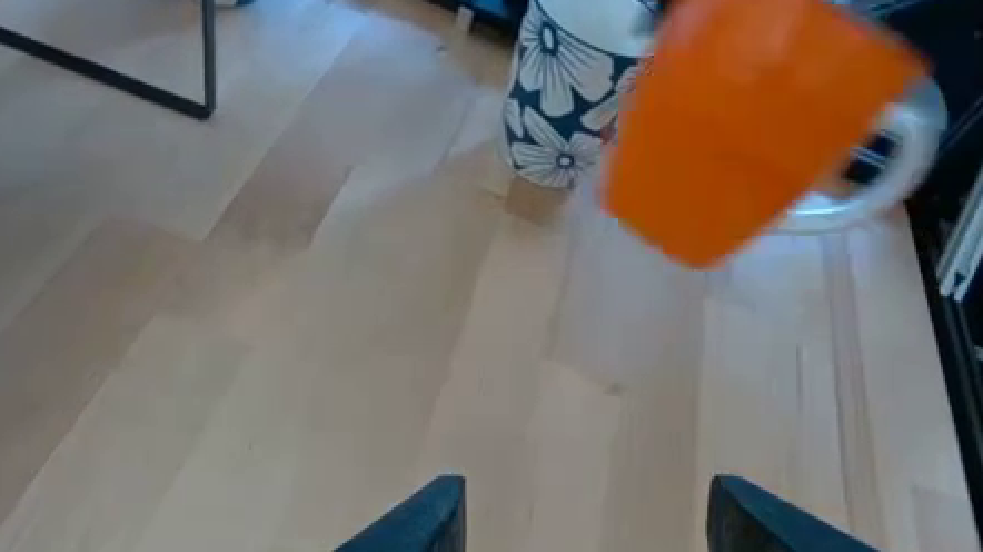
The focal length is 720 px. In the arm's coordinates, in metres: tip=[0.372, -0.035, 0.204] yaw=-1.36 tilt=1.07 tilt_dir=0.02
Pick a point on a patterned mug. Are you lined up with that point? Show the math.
Patterned mug: pixel (583, 38)
Spot straight below the gripper: below the picture
Error right in the picture ≈ 0.057 m
Error up in the picture ≈ 0.353 m
Picture right, in the arm's axes = (cos(yaw), sin(yaw)) = (cos(-1.36), sin(-1.36)) = (0.209, -0.978)
Picture up, in the arm's axes = (-sin(yaw), cos(yaw)) = (0.978, 0.209)
Move = error right × picture right + error up × picture up = 0.057 × (0.209, -0.978) + 0.353 × (0.978, 0.209) = (0.357, 0.018) m
Goal = tip + move = (0.372, -0.035) + (0.357, 0.018) = (0.729, -0.017) m
Length of the move = √(0.357² + 0.018²) = 0.357 m
Lined up (within 0.02 m)? 0.357 ≥ 0.02, so no
